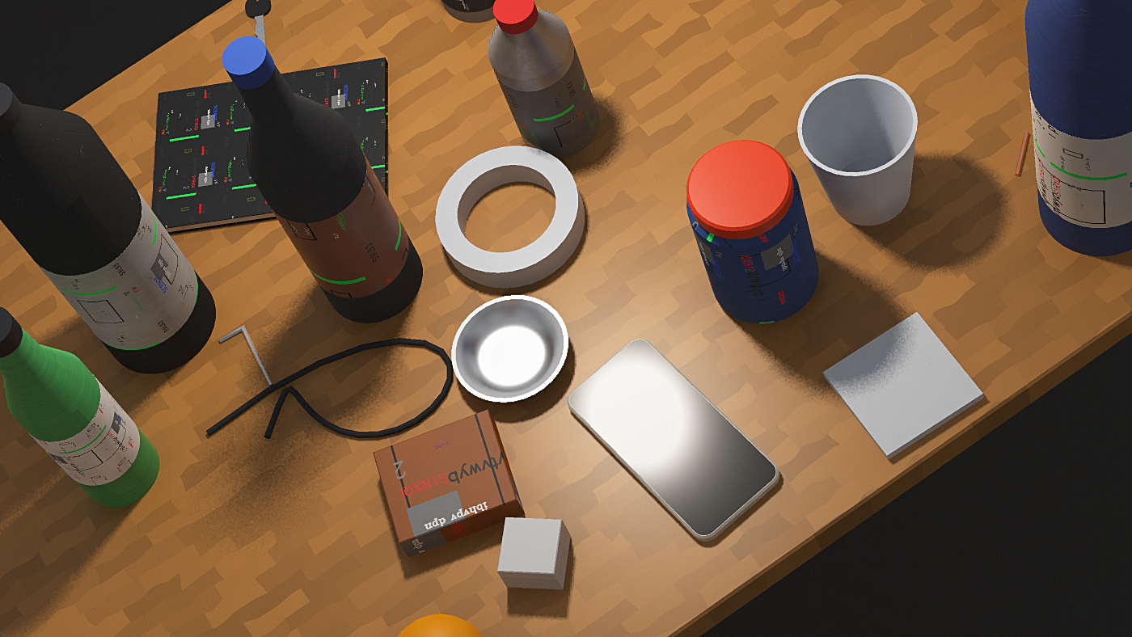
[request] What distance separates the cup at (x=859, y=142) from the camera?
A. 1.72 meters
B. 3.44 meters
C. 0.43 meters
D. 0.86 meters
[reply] A
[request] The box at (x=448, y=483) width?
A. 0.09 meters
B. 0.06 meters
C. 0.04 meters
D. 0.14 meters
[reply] A
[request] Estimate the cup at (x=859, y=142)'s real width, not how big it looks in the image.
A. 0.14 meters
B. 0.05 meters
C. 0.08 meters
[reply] C
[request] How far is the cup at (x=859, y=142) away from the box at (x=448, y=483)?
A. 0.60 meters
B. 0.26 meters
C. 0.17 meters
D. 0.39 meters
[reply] D
